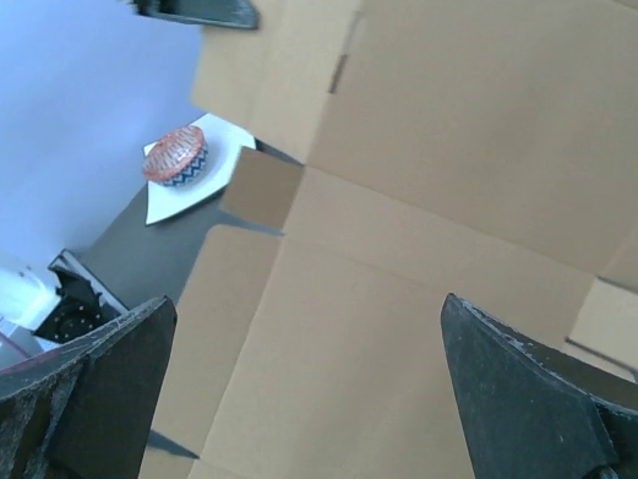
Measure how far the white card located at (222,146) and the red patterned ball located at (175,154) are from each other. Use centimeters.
7.8
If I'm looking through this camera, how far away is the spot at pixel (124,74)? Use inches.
32.5
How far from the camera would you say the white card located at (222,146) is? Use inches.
31.4
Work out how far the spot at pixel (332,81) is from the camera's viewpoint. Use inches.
14.1
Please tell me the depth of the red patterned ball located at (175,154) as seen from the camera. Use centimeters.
76.2
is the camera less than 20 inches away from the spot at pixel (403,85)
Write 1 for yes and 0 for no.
1
